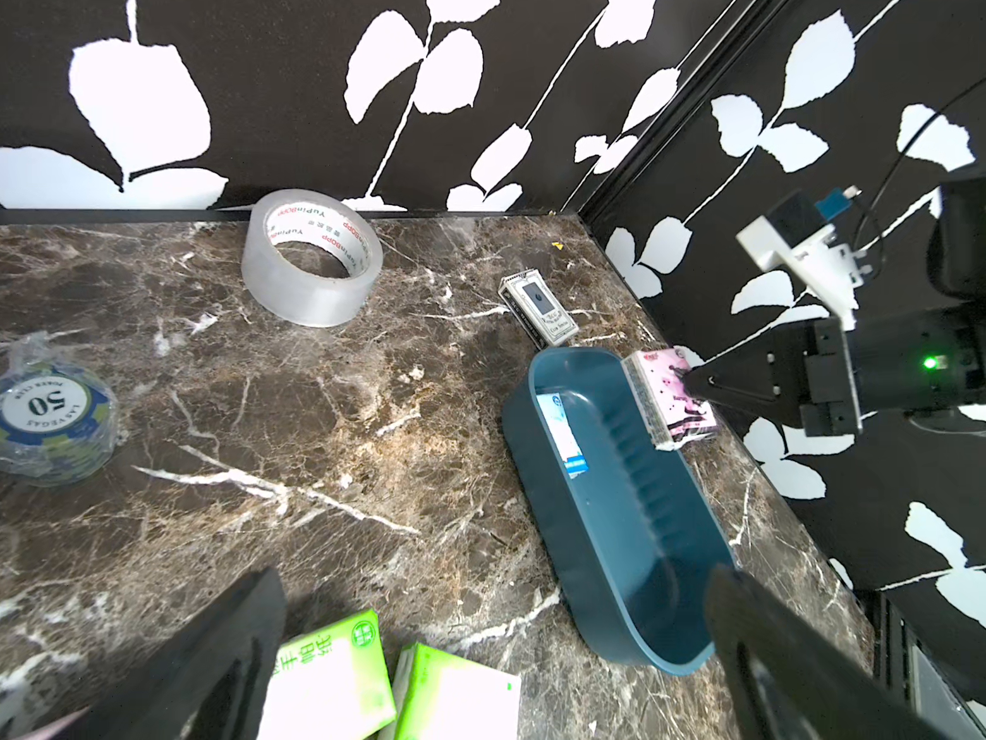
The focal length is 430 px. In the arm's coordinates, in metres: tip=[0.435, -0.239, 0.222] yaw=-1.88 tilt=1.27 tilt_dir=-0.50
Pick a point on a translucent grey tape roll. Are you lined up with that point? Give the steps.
Translucent grey tape roll: pixel (305, 298)
Spot straight below the gripper: (311, 686)
Offset right in the image ~ -0.071 m
Offset up in the image ~ 0.215 m
Image right, in the arm's axes = (cos(yaw), sin(yaw)) = (cos(-1.88), sin(-1.88)) = (-0.304, -0.953)
Image up, in the arm's axes = (-sin(yaw), cos(yaw)) = (0.953, -0.304)
Move = offset right * image right + offset up * image up = -0.071 * (-0.304, -0.953) + 0.215 * (0.953, -0.304) = (0.226, 0.002) m
Goal = tip + move = (0.435, -0.239) + (0.226, 0.002) = (0.661, -0.237) m
Length of the move = sqrt(0.226**2 + 0.002**2) = 0.226 m
Lined up (within 0.02 m)? 0.226 >= 0.02, so no
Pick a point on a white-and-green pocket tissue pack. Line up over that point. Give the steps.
White-and-green pocket tissue pack: pixel (457, 699)
Spot straight below the gripper: (311, 686)
Offset right in the image ~ 0.080 m
Offset up in the image ~ -0.001 m
Image right, in the arm's axes = (cos(yaw), sin(yaw)) = (cos(-1.88), sin(-1.88)) = (-0.304, -0.953)
Image up, in the arm's axes = (-sin(yaw), cos(yaw)) = (0.953, -0.304)
Move = offset right * image right + offset up * image up = 0.080 * (-0.304, -0.953) + (-0.001) * (0.953, -0.304) = (-0.025, -0.076) m
Goal = tip + move = (0.435, -0.239) + (-0.025, -0.076) = (0.410, -0.315) m
Length of the move = sqrt((-0.025)**2 + (-0.076)**2) = 0.080 m
Already lined up (within 0.02 m)? 0.080 >= 0.02, so no
